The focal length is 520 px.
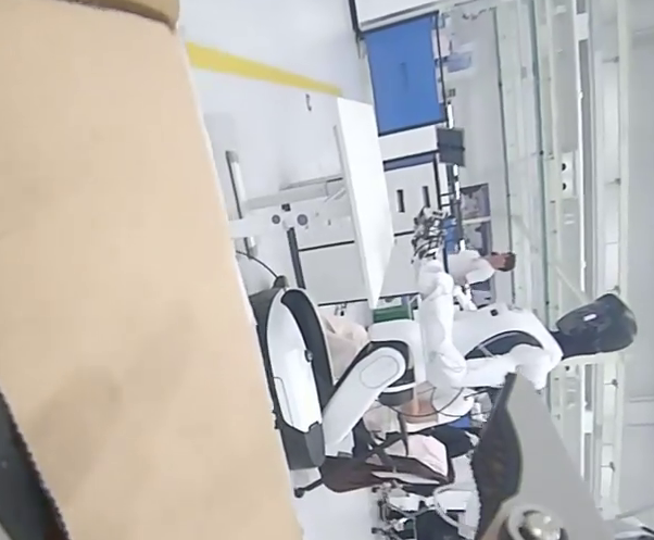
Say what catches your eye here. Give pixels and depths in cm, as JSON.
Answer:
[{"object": "upright cardboard panel", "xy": [77, 267], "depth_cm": 12.5}]

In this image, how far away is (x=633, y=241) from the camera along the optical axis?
20.208 ft

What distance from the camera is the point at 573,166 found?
20.555ft

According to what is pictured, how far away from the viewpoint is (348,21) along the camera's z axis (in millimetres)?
5662

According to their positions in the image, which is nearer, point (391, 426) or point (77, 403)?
point (77, 403)

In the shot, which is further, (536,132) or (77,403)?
(536,132)

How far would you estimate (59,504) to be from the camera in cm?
10.4

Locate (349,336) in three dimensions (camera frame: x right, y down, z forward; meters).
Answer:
(0.111, 0.317, 2.525)

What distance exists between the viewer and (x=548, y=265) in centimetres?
645.6

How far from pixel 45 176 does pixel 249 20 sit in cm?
320.2

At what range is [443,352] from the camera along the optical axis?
1.754 meters

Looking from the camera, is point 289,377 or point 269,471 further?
point 289,377

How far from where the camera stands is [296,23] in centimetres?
392.2

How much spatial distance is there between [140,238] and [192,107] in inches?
2.61

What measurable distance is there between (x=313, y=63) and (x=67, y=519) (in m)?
4.466

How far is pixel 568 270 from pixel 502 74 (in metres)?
2.296

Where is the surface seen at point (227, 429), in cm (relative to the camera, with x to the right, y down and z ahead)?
(-3.6, 5.9, 18.6)

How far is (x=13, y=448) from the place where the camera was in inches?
3.75
